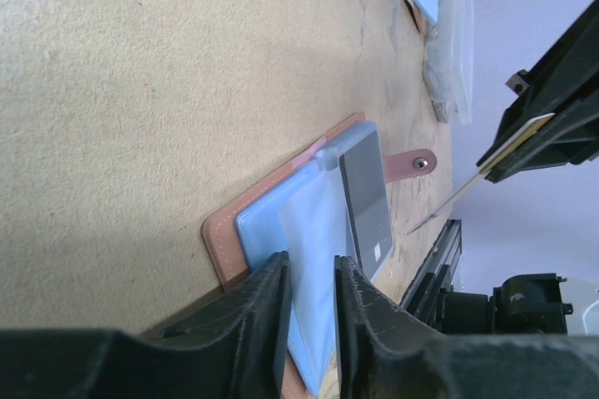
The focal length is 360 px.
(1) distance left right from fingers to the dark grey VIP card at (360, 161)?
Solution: Right 26 millimeters
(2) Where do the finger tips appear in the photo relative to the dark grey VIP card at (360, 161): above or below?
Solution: Below
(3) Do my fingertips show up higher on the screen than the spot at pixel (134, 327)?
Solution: Yes
